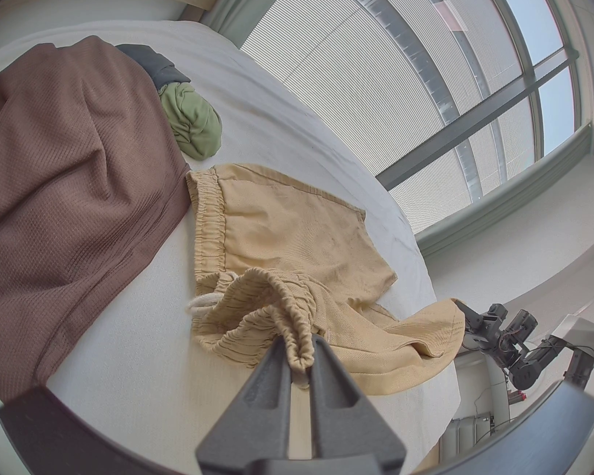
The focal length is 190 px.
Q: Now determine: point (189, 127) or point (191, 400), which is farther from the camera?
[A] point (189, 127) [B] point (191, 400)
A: A
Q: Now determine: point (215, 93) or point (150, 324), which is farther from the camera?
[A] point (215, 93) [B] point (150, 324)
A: A
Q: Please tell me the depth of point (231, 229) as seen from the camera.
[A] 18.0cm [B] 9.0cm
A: A
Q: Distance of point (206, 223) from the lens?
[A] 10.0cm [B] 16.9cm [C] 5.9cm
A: B
